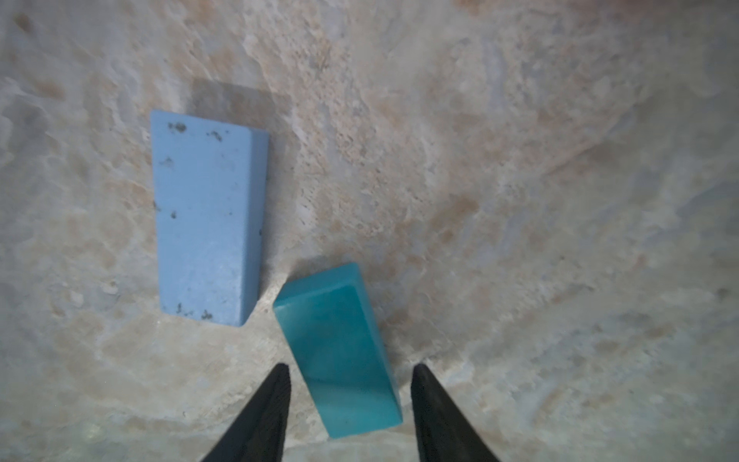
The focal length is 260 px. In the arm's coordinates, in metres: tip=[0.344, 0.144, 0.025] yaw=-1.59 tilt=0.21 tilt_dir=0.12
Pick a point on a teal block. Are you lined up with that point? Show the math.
Teal block: pixel (332, 319)
Where the gripper would land: (355, 378)
Offset right in the image ≈ -0.008 m
Offset up in the image ≈ 0.027 m
Image right, in the arm's axes = (cos(yaw), sin(yaw)) = (cos(-1.59), sin(-1.59)) = (-0.019, -1.000)
Image up, in the arm's axes = (-sin(yaw), cos(yaw)) = (1.000, -0.019)
Move = offset right × image right + offset up × image up = -0.008 × (-0.019, -1.000) + 0.027 × (1.000, -0.019) = (0.027, 0.007) m
Target = tip + move = (0.344, 0.144) + (0.027, 0.007) = (0.371, 0.151) m
Length of the move = √(0.027² + 0.007²) = 0.028 m
Lined up (within 0.02 m)? 0.028 ≥ 0.02, so no
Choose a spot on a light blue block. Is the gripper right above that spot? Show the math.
Light blue block: pixel (203, 216)
Where the gripper would land: (355, 378)
Offset right in the image ≈ -0.046 m
Offset up in the image ≈ 0.057 m
Image right, in the arm's axes = (cos(yaw), sin(yaw)) = (cos(-1.59), sin(-1.59)) = (-0.019, -1.000)
Image up, in the arm's axes = (-sin(yaw), cos(yaw)) = (1.000, -0.019)
Move = offset right × image right + offset up × image up = -0.046 × (-0.019, -1.000) + 0.057 × (1.000, -0.019) = (0.058, 0.045) m
Target = tip + move = (0.344, 0.144) + (0.058, 0.045) = (0.402, 0.189) m
Length of the move = √(0.058² + 0.045²) = 0.073 m
Lined up (within 0.02 m)? 0.073 ≥ 0.02, so no
